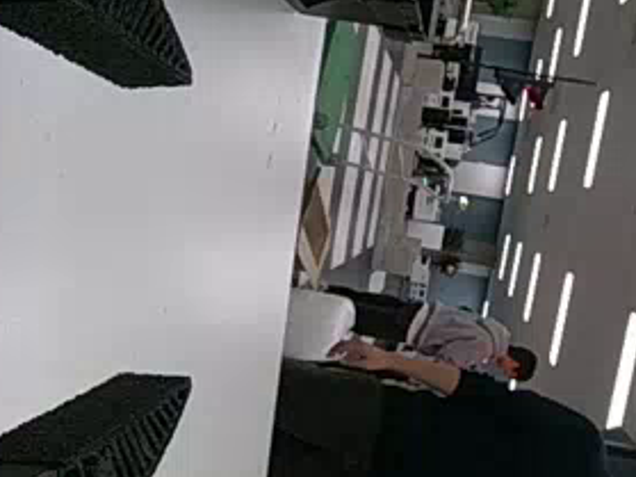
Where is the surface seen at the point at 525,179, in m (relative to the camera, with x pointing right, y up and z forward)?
(3.550, 1.015, 8.077)

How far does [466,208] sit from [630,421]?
504.2cm

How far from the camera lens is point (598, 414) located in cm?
444.0

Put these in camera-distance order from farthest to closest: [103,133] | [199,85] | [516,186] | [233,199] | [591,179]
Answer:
[516,186] > [591,179] > [233,199] > [199,85] > [103,133]

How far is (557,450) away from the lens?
1.116 m

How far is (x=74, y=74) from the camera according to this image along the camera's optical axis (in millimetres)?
276

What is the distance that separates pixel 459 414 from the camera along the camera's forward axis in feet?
3.894

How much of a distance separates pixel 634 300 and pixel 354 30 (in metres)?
3.358

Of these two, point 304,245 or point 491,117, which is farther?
point 491,117

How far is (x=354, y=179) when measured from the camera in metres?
4.922

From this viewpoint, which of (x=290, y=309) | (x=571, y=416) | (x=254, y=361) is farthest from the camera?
(x=290, y=309)

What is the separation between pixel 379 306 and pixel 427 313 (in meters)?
0.333

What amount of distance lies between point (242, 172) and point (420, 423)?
2.959 ft

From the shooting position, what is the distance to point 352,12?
47.6cm

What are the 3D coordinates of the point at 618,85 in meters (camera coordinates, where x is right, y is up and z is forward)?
(3.717, 1.895, 5.660)

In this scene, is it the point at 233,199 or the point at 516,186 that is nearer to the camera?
the point at 233,199

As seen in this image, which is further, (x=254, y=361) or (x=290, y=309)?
(x=290, y=309)

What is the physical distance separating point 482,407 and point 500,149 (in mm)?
7849

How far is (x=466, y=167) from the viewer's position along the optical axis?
8393 mm

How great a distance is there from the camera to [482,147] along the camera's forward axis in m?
8.342

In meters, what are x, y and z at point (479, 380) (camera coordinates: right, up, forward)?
(0.423, -0.369, 1.252)

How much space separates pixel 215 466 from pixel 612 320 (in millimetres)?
5010

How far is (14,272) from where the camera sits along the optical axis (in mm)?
264
